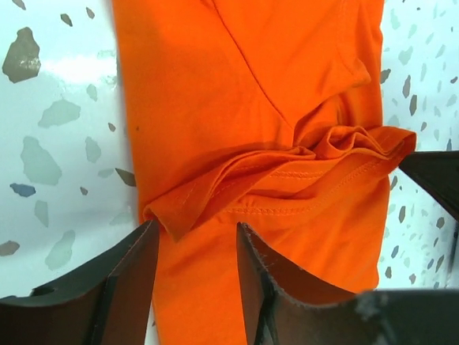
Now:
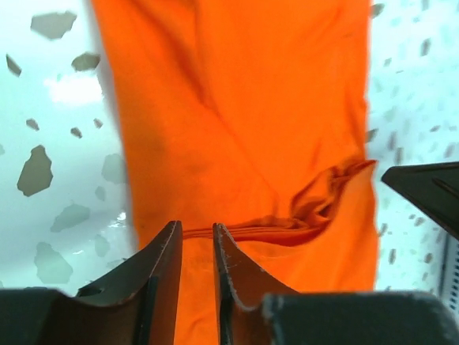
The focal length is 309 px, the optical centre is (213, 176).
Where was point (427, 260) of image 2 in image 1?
[441, 224]
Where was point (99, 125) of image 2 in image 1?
[94, 17]
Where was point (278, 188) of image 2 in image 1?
[283, 107]
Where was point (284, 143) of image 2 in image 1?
[290, 59]
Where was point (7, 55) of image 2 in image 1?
out of view
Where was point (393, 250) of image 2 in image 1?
[405, 207]
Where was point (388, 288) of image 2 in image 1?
[398, 247]
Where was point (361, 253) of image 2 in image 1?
[370, 197]
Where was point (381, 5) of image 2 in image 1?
out of view
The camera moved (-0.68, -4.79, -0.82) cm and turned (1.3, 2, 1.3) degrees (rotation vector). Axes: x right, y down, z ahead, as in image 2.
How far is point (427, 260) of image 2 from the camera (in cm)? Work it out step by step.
In image 1: (441, 224)
Lens distortion: small
Without the rotation = (441, 224) rotated by (-1.3, -2, -1.3) degrees = (427, 225)
Parallax in y = 225 − 260 = -35 px
Pixels from centre = 225 − 176 = 49 px
Depth = (focal length × move down − pixels from centre × move ahead) / parallax = (309 × (-4.79) − 49 × (-0.82)) / (-35) = (-1480.11 − (-40.18)) / (-35) = -1439.93 / (-35) = 41.1 cm
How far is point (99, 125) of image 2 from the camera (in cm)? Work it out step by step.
In image 1: (94, 17)
Lens distortion: small
Without the rotation = (94, 17) rotated by (-1.3, -2, -1.3) degrees = (79, 26)
Parallax in y = 26 − 125 = -99 px
Pixels from centre = 26 − 176 = -150 px
Depth = (focal length × move down − pixels from centre × move ahead) / parallax = (309 × (-4.79) − (-150) × (-0.82)) / (-99) = (-1480.11 − 123) / (-99) = -1603.11 / (-99) = 16.2 cm
